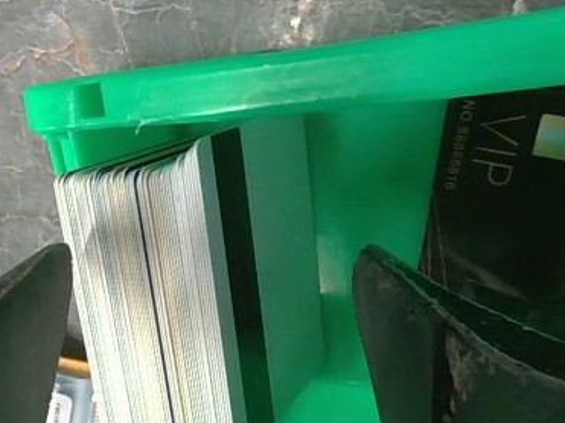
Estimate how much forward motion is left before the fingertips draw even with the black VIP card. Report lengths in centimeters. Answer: About 1.7 cm along the axis.
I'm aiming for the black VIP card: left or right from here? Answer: Right, as far as I can tell.
